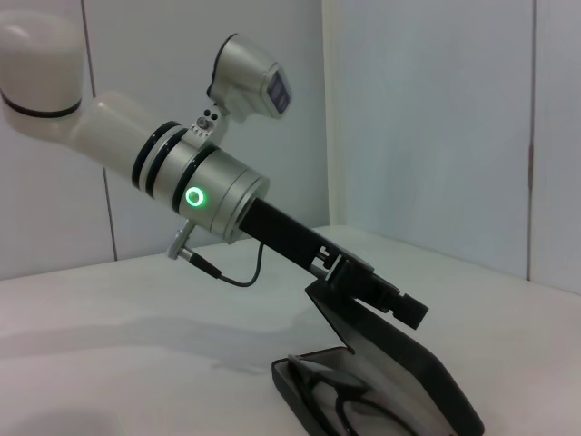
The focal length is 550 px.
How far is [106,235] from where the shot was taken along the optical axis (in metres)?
0.756

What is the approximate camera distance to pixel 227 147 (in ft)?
2.695

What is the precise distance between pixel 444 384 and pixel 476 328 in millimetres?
231

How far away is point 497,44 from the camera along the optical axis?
59.3 centimetres

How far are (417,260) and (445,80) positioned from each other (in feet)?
0.761

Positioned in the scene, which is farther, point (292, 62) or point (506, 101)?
point (292, 62)

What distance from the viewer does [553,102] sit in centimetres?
54.9

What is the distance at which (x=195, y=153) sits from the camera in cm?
34.7

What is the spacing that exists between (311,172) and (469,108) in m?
0.321

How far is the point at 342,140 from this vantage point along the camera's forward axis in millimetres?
883

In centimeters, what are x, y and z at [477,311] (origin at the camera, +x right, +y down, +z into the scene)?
(18.3, 9.3, 55.8)

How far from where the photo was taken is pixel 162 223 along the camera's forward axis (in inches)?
31.25

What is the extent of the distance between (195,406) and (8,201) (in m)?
0.427

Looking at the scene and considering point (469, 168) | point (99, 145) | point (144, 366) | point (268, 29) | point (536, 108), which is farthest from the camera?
point (268, 29)

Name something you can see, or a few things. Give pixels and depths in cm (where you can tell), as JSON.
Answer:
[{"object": "lid", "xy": [408, 372]}, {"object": "case", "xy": [289, 386], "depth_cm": 39.9}]

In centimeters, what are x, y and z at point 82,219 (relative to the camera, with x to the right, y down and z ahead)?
(-28.4, 0.0, 73.4)

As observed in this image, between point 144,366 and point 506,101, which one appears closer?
point 144,366

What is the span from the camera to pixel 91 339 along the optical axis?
0.521 meters
